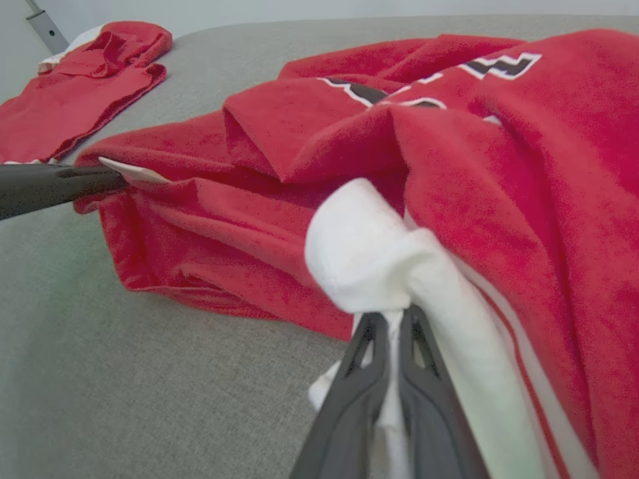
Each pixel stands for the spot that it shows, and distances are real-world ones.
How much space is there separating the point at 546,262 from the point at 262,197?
13.4cm

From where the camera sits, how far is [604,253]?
9.0cm

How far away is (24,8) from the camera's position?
3.021 feet

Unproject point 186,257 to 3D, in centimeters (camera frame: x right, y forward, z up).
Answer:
(-6.4, 21.4, -1.0)

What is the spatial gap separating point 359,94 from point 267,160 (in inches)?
2.23

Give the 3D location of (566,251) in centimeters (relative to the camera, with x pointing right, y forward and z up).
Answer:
(6.4, 9.6, -0.2)

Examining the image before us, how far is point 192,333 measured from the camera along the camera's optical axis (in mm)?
212

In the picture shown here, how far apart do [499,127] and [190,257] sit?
0.154 meters

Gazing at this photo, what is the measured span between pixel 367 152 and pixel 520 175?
5.7 centimetres

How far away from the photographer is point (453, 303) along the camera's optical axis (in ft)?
0.302

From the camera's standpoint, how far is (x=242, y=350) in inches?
7.51

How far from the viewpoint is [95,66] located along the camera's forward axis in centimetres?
46.7

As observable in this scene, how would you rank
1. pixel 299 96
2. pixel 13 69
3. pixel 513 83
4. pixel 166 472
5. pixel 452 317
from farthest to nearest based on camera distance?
pixel 13 69 → pixel 299 96 → pixel 166 472 → pixel 513 83 → pixel 452 317

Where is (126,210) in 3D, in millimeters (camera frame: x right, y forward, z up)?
(-96, 228, 14)

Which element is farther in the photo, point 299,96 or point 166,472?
point 299,96

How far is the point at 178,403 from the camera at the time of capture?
0.190m

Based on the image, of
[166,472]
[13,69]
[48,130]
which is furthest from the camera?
[13,69]

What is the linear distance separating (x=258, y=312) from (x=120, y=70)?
37.1cm

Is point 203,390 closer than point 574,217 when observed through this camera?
No

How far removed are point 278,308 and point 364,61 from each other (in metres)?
0.158

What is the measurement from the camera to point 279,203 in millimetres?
191

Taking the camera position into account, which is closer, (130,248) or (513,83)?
(513,83)

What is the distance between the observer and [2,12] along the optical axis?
0.887 m
